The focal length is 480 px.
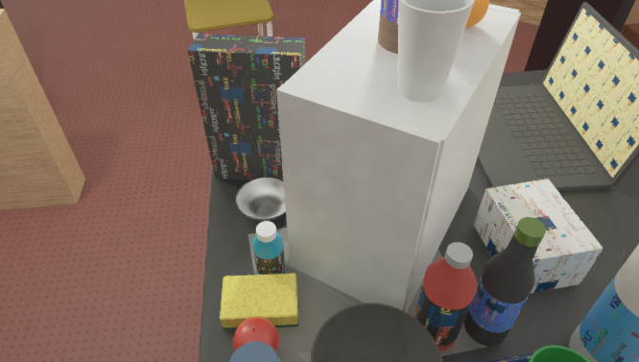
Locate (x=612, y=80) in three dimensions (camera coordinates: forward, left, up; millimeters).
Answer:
(934, -545, 188)

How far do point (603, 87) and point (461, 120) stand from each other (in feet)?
1.878

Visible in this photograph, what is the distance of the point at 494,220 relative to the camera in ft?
2.616

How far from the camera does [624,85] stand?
906mm

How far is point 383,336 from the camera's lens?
0.709 meters

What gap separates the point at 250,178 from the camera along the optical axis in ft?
3.103

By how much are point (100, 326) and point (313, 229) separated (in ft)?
4.493

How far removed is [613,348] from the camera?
0.631 meters

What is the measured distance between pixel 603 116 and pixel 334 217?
2.034 feet

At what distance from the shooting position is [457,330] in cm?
67.9

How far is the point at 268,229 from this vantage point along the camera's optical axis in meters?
0.726

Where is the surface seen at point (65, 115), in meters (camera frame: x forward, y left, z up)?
(2.615, 1.418, 0.364)

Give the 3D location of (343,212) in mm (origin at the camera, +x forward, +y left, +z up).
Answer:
(646, -30, -42)

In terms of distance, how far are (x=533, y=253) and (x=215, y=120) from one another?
21.46 inches

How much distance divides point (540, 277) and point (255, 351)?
1.452ft

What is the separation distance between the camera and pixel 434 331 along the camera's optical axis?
67.6cm

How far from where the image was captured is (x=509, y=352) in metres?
0.711
